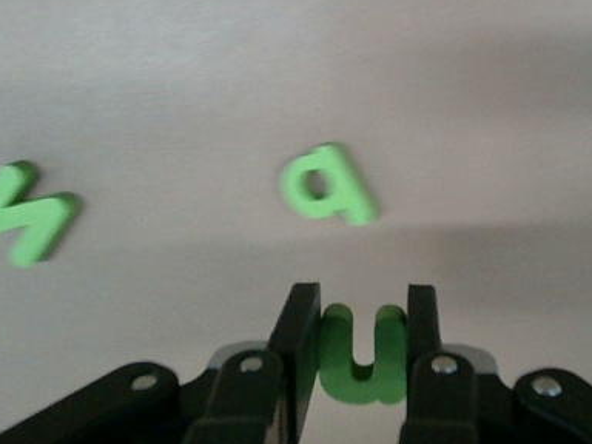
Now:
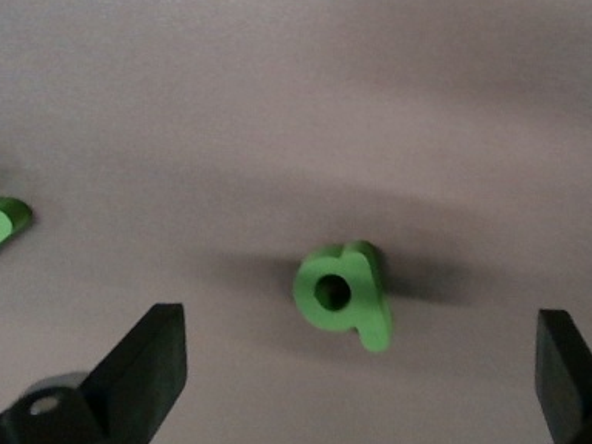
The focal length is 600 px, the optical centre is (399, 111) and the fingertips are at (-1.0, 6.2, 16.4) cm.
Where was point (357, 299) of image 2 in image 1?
[336, 184]
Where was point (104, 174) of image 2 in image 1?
[125, 151]
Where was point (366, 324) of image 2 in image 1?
[349, 203]
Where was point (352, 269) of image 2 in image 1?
[325, 160]
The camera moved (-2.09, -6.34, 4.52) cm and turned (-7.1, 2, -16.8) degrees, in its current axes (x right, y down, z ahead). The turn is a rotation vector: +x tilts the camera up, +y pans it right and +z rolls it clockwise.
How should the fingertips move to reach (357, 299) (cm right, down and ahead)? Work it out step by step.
Same point in image 1: (336, 184)
Lens distortion: small
Corrected for the turn = (336, 184) rotated by (7.1, -2, 16.8) degrees = (308, 86)
Parallax in y = 86 − 299 = -213 px
Pixels from centre = 86 − 111 = -25 px
Depth = (focal length × move down − pixels from centre × move ahead) ÷ parallax = (600 × (-6.34) − (-25) × 4.52) ÷ (-213) = (-3804 − (-113)) ÷ (-213) = -3691 ÷ (-213) = 17.3 cm
Right of the camera = (x − centre x) × depth ÷ focal length = (357 − 399) × 17.3 ÷ 600 = -1.2 cm
Down from the camera = (y − centre y) × depth ÷ focal length = (299 − 111) × 17.3 ÷ 600 = 5.4 cm
Offset = (right, down, depth) − fingertips = (-1.2, 5.4, 17.3) − (-1.0, 6.2, 16.4) = (-0.2, -0.8, 0.9) cm
Between the fingers? maybe
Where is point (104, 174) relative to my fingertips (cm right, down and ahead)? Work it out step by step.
Same point in image 1: (125, 151)
Lens distortion: small
Corrected for the turn = (125, 151) rotated by (7.1, -2, 16.8) degrees = (108, -8)
Parallax in y = -8 − 174 = -182 px
Pixels from centre = -8 − 111 = -119 px
Depth = (focal length × move down − pixels from centre × move ahead) ÷ parallax = (600 × (-6.34) − (-119) × 4.52) ÷ (-182) = (-3804 − (-537.88)) ÷ (-182) = -3266.12 ÷ (-182) = 17.9 cm
Right of the camera = (x − centre x) × depth ÷ focal length = (104 − 399) × 17.9 ÷ 600 = -8.8 cm
Down from the camera = (y − centre y) × depth ÷ focal length = (174 − 111) × 17.9 ÷ 600 = 1.9 cm
Offset = (right, down, depth) − fingertips = (-8.8, 1.9, 17.9) − (-1.0, 6.2, 16.4) = (-7.8, -4.3, 1.5) cm
Between the fingers? no
